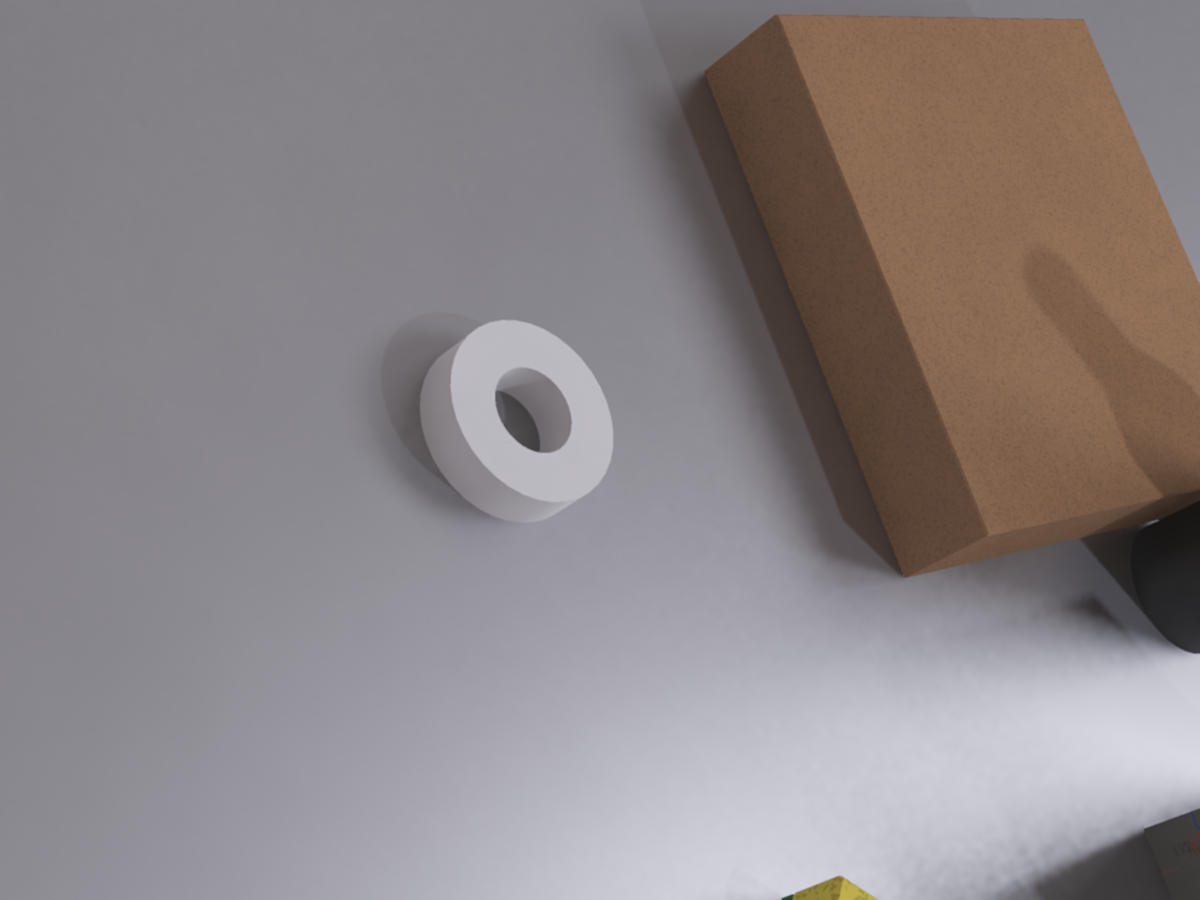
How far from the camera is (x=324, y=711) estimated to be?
2.425 feet

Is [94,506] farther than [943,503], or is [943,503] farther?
[943,503]

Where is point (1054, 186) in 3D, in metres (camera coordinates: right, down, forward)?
(0.192, -0.111, 1.010)

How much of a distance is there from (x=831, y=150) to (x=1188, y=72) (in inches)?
13.97

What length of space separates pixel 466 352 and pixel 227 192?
0.096 metres

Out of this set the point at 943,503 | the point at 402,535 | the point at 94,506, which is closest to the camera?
the point at 94,506

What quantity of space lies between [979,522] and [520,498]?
193 mm

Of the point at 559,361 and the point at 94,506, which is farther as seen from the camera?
the point at 559,361

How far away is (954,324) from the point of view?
93.1cm

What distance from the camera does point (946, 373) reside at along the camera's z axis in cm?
91.6

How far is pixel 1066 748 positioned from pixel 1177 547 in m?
0.109

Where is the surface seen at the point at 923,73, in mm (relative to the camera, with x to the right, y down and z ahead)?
(133, -155, 985)

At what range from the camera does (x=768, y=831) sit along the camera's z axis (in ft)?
2.727

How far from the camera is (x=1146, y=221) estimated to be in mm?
1043

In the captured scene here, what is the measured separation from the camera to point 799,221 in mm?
944

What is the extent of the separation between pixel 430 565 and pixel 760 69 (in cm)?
27.6

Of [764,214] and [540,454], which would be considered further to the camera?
[764,214]

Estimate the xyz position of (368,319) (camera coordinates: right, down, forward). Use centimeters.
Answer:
(-7.8, -4.4, 81.3)

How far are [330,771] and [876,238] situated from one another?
32.3 centimetres

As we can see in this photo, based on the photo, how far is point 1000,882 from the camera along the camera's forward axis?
0.892m

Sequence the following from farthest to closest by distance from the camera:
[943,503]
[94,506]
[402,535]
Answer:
[943,503] > [402,535] > [94,506]

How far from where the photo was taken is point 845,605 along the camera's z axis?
90.0cm

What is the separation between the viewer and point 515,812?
76.8cm
